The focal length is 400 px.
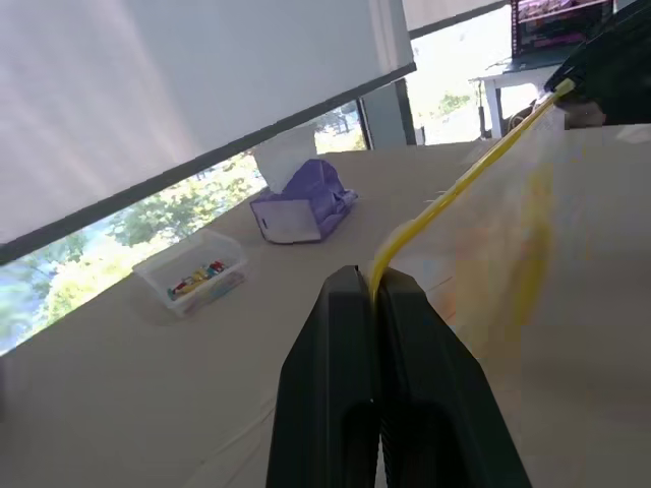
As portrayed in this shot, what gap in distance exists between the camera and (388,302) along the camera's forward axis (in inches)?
3.00

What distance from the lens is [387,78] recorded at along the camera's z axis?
1.216 metres

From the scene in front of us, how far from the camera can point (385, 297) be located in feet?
0.256

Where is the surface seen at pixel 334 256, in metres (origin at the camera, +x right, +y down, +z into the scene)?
(0.010, 0.009, 0.447)

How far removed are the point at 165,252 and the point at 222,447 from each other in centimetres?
29.6

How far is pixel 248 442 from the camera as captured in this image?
258 millimetres

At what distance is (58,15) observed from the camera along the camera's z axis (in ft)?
2.131

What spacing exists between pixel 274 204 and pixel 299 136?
0.329 feet

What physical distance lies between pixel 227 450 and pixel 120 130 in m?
0.661

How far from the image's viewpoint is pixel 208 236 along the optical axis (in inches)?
19.71

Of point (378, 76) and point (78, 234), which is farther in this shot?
point (378, 76)

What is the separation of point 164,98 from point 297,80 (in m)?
0.332

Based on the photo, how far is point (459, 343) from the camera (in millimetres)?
69

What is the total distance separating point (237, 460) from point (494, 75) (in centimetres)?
152.4

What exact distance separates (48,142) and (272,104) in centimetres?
45.3

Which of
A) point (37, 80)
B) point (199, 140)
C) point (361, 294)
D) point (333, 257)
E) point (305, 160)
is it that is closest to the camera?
point (361, 294)

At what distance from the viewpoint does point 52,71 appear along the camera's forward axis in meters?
0.653

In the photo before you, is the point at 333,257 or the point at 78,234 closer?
the point at 333,257

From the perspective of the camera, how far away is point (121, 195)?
0.724m

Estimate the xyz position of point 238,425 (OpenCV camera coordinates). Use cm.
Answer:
(-5.9, 12.1, 27.3)

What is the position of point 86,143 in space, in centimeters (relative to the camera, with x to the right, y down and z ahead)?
(-41.6, -18.5, 69.5)

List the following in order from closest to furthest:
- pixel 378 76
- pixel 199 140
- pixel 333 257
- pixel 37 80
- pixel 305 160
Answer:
pixel 333 257, pixel 305 160, pixel 37 80, pixel 199 140, pixel 378 76

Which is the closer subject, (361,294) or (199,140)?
(361,294)
